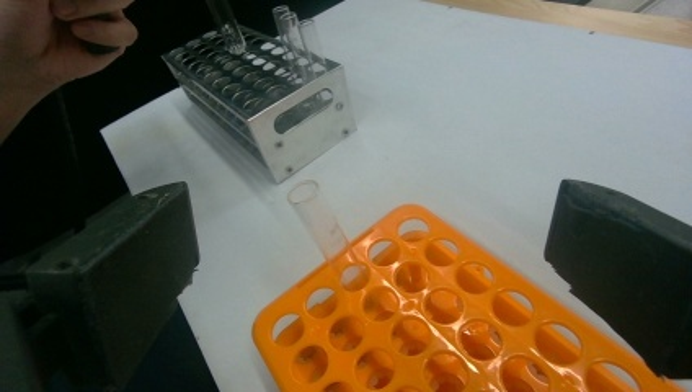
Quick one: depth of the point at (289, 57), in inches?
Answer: Looking through the camera, the point at (289, 57) is about 13.5 inches away.
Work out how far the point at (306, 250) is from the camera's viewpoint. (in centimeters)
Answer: Relative to the camera, the point at (306, 250) sits at a depth of 27.7 centimeters.
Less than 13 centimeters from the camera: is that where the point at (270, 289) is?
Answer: No
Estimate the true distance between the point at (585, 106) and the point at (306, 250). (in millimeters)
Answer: The 3D distance between the point at (585, 106) and the point at (306, 250) comes to 277 millimeters.
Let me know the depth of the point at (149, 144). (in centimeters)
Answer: From the viewpoint of this photo, the point at (149, 144) is 43.7 centimeters away.
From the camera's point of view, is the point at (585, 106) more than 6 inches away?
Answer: Yes
